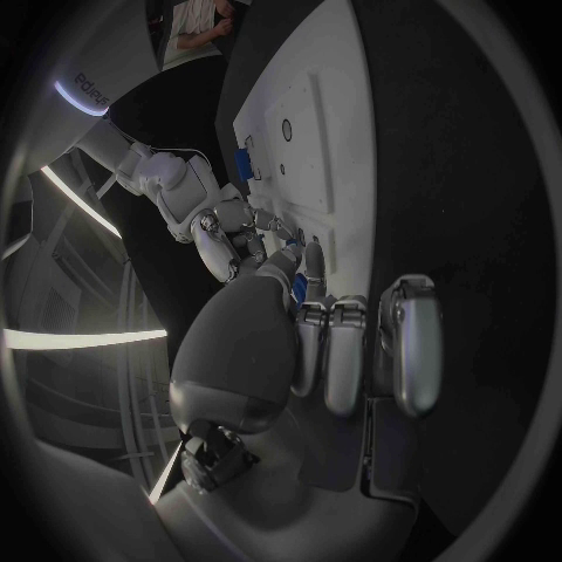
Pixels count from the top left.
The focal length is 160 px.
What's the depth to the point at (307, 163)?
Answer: The camera is 14.5 cm from the point at (307, 163).
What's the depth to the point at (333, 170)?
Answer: The camera is 12.7 cm from the point at (333, 170).
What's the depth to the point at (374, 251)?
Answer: The camera is 12.7 cm from the point at (374, 251).
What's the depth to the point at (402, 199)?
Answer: The camera is 8.6 cm from the point at (402, 199).
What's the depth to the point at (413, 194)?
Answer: The camera is 7.6 cm from the point at (413, 194).
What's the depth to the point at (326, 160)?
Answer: The camera is 12.4 cm from the point at (326, 160).
